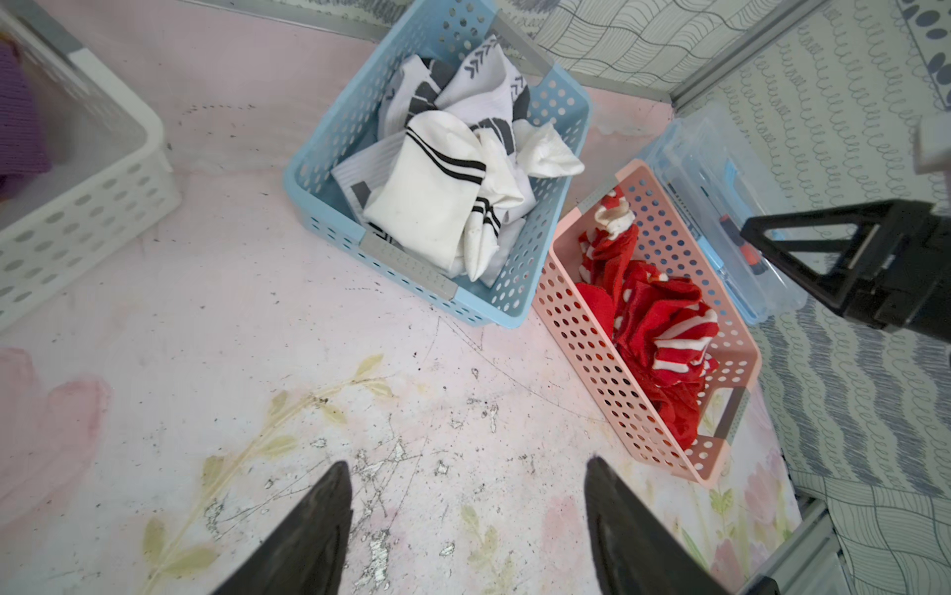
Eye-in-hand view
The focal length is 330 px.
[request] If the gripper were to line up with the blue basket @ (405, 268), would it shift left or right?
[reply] left
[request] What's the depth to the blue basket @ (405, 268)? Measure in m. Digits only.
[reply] 0.247
